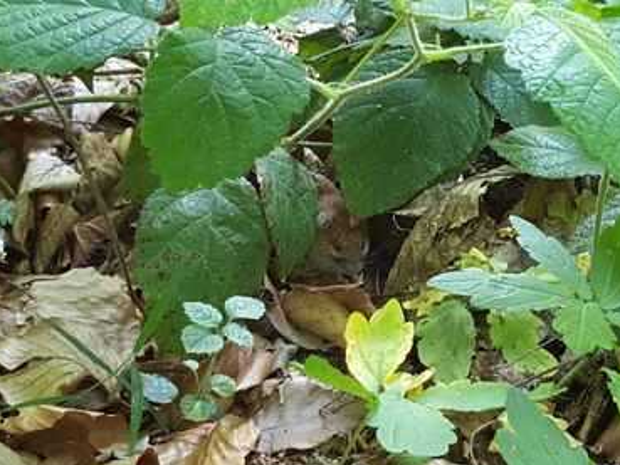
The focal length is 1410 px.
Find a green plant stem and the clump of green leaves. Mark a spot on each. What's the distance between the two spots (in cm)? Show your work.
Green plant stem: at (91, 187), depth ≈ 62.5 cm
Clump of green leaves: at (580, 289), depth ≈ 55.9 cm
Gap in the image plane ≈ 20.8 cm
Depth gap = 62.5 - 55.9 = 6.6 cm
Distance = √(gap in the image plane² + depth gap²) = √(20.8² + 6.6²) = 21.8 cm
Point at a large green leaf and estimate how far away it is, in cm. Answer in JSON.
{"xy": [602, 88], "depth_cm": 49.8}
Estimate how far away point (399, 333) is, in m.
0.545
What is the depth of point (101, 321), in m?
0.623
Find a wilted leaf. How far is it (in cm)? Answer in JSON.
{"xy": [304, 415], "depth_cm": 59.9}
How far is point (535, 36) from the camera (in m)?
0.501
